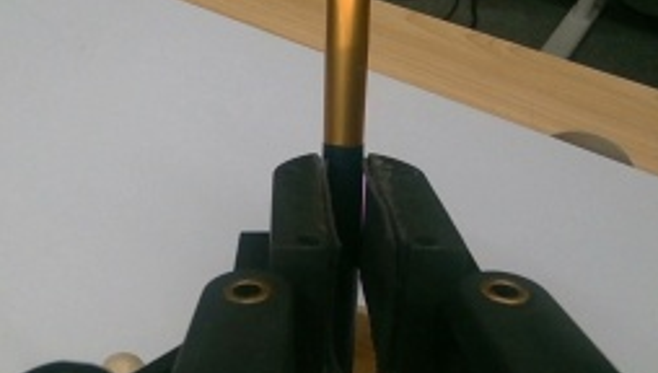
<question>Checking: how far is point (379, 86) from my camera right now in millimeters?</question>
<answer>322 millimeters</answer>
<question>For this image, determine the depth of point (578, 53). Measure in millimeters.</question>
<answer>1499 millimeters</answer>
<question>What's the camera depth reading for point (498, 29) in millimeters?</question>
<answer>1550 millimeters</answer>
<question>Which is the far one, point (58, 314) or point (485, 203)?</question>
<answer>point (485, 203)</answer>
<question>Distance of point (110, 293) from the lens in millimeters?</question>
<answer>234 millimeters</answer>
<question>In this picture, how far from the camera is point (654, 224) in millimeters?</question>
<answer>263 millimeters</answer>
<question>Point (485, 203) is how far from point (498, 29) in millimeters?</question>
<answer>1405 millimeters</answer>
